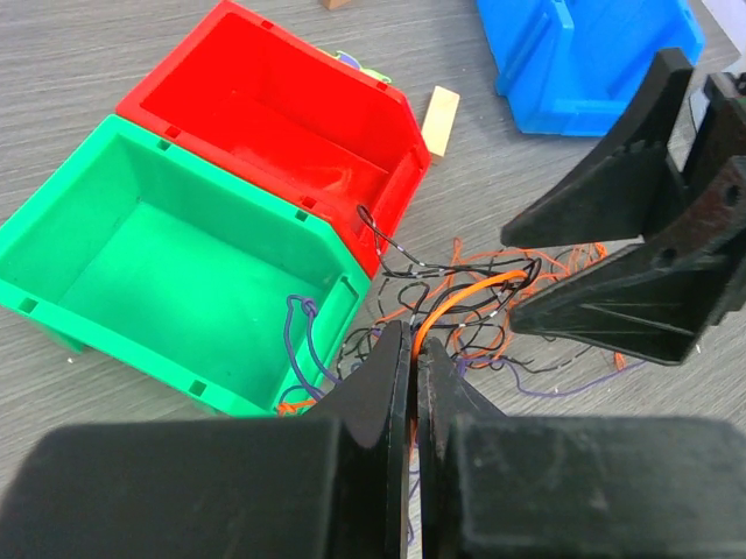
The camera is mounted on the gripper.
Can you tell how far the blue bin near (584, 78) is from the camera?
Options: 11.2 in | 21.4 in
21.4 in
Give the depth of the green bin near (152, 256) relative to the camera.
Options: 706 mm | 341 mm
341 mm
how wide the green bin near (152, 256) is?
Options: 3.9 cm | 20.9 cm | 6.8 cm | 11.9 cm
11.9 cm
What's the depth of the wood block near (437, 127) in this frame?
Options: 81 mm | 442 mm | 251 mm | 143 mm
442 mm
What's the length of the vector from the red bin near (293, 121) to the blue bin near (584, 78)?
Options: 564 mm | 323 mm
323 mm
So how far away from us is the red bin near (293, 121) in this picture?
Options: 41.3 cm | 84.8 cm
41.3 cm
